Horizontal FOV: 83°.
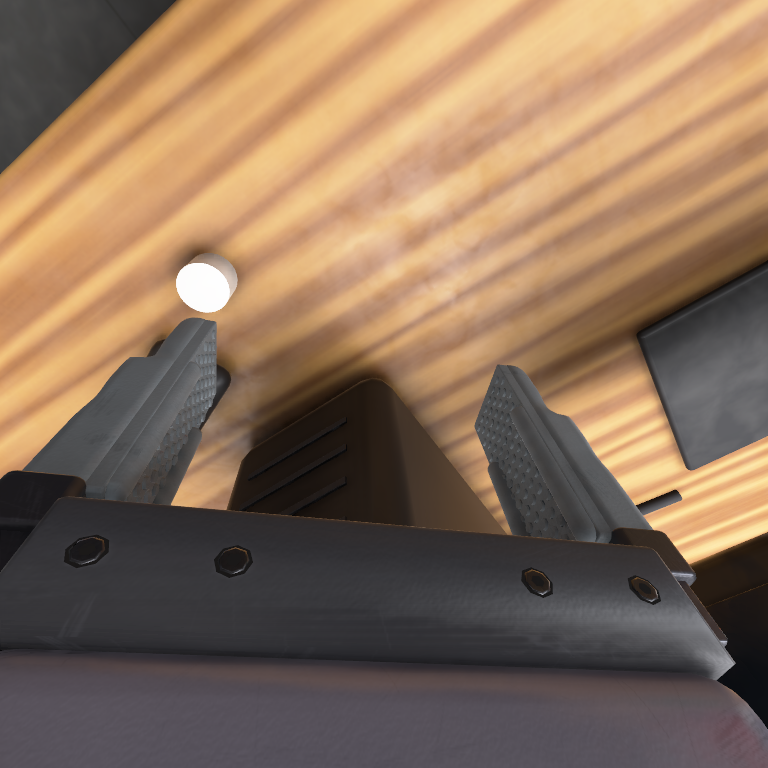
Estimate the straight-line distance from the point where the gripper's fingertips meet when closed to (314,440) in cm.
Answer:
26.7

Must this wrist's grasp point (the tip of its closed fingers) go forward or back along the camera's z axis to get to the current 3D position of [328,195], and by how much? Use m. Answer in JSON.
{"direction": "forward", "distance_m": 0.219}

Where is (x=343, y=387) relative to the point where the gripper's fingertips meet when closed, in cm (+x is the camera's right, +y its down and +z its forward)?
(-3.5, 0.6, 31.9)

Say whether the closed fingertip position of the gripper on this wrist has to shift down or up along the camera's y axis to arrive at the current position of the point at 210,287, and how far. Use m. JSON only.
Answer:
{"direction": "up", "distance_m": 0.080}

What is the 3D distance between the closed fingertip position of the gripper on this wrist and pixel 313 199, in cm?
27.5

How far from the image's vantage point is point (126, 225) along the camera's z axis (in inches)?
14.67

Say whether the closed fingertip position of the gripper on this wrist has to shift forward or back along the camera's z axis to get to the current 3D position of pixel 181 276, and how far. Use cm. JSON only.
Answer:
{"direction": "forward", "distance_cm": 21.3}

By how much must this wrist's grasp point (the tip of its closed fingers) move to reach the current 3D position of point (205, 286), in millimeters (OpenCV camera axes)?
(-142, -81, 216)

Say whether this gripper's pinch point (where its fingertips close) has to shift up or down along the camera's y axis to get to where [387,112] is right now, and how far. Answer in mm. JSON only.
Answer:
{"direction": "up", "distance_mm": 213}

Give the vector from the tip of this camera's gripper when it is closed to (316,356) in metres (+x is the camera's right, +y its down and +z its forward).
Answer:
(-0.061, -0.026, 0.297)

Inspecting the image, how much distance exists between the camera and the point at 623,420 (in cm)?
52.5

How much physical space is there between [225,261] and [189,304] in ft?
0.16

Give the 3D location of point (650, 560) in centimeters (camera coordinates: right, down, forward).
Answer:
(4.4, 2.9, 7.2)

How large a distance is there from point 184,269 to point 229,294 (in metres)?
0.04

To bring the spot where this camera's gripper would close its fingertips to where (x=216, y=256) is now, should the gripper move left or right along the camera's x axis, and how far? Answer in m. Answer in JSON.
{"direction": "left", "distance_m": 0.139}

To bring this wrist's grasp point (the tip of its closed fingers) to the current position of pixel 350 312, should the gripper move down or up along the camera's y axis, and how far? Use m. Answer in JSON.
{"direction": "up", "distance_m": 0.068}

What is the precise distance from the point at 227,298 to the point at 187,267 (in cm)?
3.9

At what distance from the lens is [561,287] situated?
0.43 meters

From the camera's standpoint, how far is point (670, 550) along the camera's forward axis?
8.7 centimetres

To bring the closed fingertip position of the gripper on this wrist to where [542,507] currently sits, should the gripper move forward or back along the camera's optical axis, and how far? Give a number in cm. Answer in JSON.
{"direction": "back", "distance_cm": 4.2}
